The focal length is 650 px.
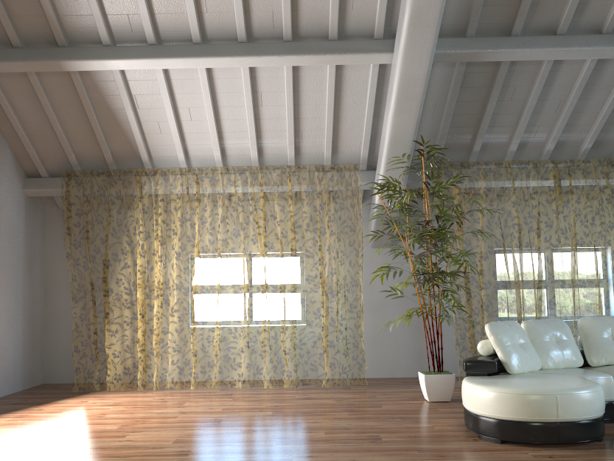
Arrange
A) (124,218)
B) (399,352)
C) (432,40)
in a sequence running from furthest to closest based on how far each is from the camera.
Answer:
(124,218) → (399,352) → (432,40)

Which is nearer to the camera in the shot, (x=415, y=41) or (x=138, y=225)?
(x=415, y=41)

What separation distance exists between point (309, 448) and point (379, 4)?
384 centimetres

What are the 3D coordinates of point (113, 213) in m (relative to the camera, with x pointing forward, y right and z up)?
(16.68, -4.96, 0.43)

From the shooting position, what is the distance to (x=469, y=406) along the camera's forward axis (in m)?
4.65

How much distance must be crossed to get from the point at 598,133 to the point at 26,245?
6.79 m

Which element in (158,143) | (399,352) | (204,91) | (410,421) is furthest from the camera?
(399,352)

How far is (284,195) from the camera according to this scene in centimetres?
1504

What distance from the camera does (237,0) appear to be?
5.80 m

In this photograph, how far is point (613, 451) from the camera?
4.13m

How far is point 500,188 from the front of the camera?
13071mm

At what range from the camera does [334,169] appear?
14.4 meters

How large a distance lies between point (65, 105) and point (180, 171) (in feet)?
29.8

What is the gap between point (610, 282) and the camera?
40.0ft

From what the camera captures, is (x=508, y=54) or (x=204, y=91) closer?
(x=508, y=54)

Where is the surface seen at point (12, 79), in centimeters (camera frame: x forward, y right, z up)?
(659, -298, 153)

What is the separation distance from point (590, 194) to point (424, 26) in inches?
339

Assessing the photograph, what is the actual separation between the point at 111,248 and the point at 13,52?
10910mm

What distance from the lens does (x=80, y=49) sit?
614 centimetres

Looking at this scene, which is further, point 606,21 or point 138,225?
point 138,225

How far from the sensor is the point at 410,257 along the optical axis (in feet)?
21.8

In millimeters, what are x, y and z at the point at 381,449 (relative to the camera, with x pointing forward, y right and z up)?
(4256, 486, -1431)

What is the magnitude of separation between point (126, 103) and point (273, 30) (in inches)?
70.8
